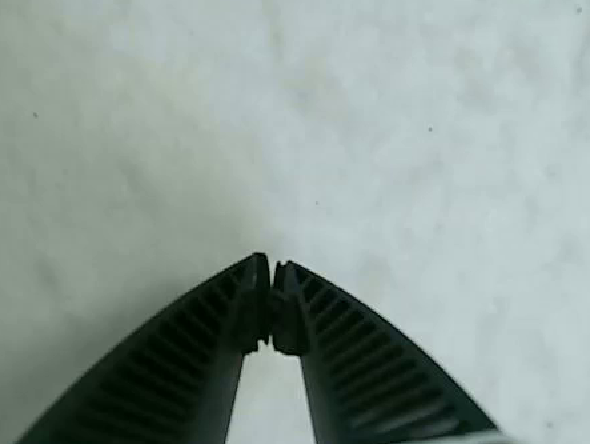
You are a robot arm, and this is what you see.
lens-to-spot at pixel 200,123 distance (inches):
5.7
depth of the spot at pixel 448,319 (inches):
6.0
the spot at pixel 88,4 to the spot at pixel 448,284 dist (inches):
4.3
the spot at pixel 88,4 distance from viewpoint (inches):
5.6
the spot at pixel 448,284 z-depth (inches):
6.0
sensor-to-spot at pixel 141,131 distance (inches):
5.6
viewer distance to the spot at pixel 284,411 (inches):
5.7
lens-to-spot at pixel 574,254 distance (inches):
6.2
